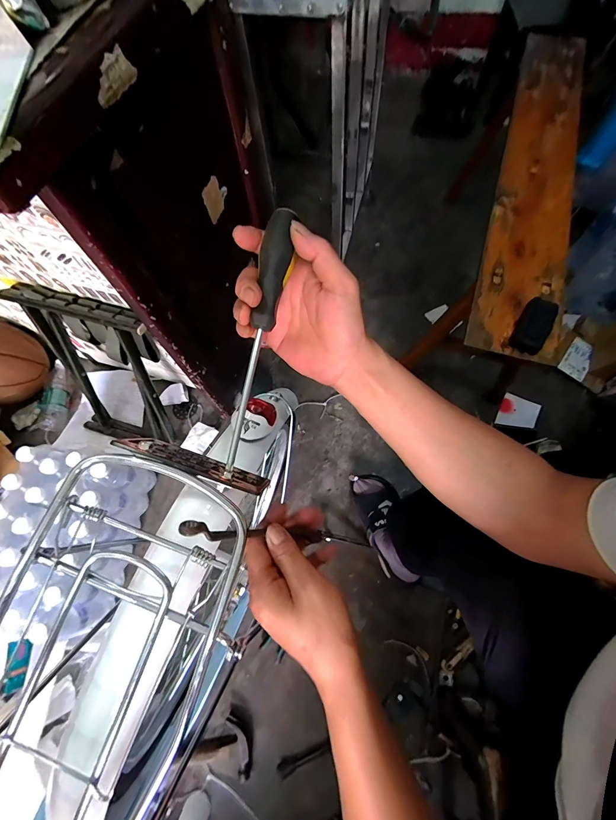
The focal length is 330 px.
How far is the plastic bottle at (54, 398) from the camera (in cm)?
99.0
